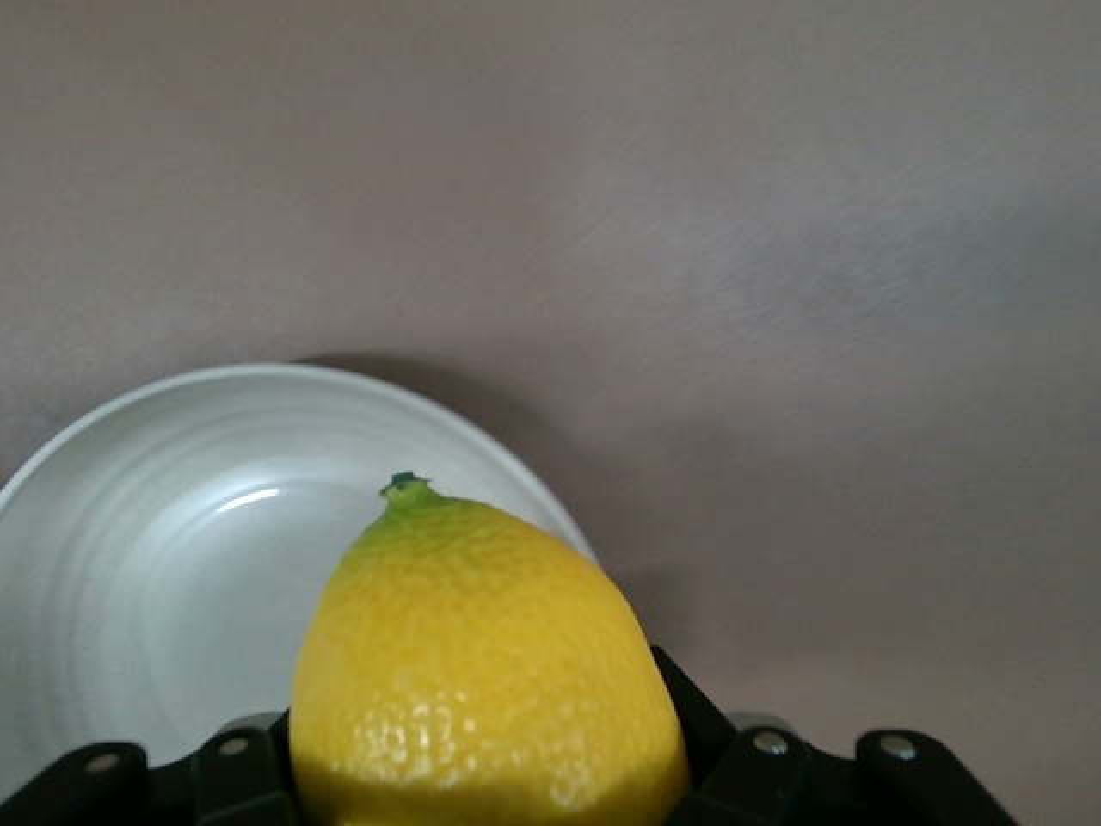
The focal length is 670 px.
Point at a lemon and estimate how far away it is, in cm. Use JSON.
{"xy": [489, 663], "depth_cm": 9.4}
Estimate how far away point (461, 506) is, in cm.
12.3
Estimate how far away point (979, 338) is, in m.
0.199
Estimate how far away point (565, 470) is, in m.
0.203
